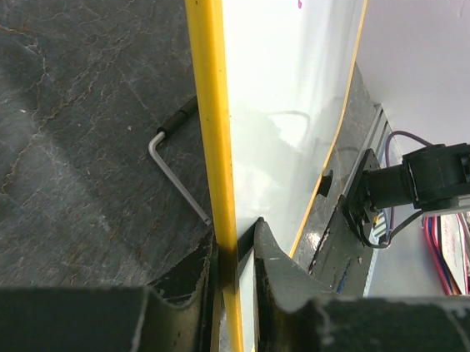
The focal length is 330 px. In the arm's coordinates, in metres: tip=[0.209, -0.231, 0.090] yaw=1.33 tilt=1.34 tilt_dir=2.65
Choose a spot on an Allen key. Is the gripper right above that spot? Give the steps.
Allen key: pixel (171, 174)
Spot straight below the gripper: (135, 253)
Error right in the picture ≈ 0.020 m
Error up in the picture ≈ 0.061 m
Picture right, in the arm's axes = (cos(yaw), sin(yaw)) = (cos(1.33), sin(1.33)) = (0.238, 0.971)
Picture up, in the arm's axes = (-sin(yaw), cos(yaw)) = (-0.971, 0.238)
Move = error right * picture right + error up * picture up = 0.020 * (0.238, 0.971) + 0.061 * (-0.971, 0.238) = (-0.054, 0.034) m
New position = tip + move = (0.209, -0.231) + (-0.054, 0.034) = (0.155, -0.197) m
Length of the move = sqrt((-0.054)^2 + 0.034^2) = 0.064 m
Lined up (within 0.02 m)? 0.064 >= 0.02, so no
